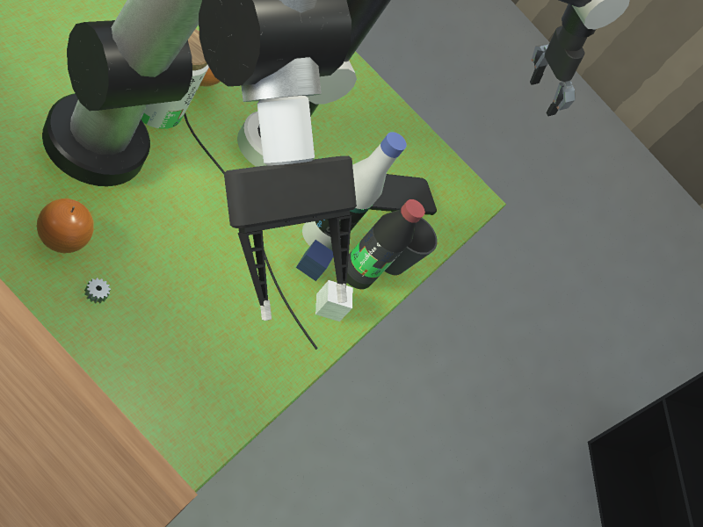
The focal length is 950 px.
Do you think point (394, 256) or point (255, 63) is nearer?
point (255, 63)

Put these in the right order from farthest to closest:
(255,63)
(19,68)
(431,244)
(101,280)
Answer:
1. (431,244)
2. (19,68)
3. (101,280)
4. (255,63)

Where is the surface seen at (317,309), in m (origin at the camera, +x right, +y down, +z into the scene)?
(-0.048, 0.065, 1.337)

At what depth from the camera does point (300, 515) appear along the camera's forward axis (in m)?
2.207

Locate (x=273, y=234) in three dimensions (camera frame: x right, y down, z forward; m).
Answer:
(-0.113, -0.043, 1.382)

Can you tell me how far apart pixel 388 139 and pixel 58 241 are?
438 millimetres

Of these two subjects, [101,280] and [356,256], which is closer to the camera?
[101,280]

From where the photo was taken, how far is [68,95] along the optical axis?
1.299 m

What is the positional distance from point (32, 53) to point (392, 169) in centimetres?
58.6

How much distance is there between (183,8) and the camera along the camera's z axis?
1.045m

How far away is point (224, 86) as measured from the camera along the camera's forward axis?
149.8 centimetres

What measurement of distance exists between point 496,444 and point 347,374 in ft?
1.542

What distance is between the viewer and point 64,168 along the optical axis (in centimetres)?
125.6

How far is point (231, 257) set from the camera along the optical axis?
1.323 metres

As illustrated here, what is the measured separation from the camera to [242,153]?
1432 millimetres

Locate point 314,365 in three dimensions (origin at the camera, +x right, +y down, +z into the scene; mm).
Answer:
(-51, 139, 1290)

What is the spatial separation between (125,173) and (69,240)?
153 mm

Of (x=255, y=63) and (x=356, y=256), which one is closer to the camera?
(x=255, y=63)

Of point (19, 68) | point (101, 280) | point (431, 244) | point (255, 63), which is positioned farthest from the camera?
point (431, 244)

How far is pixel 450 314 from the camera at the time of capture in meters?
2.782

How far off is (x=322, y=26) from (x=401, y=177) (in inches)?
24.93

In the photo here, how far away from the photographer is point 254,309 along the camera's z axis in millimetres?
1294

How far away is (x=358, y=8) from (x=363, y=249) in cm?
33.6
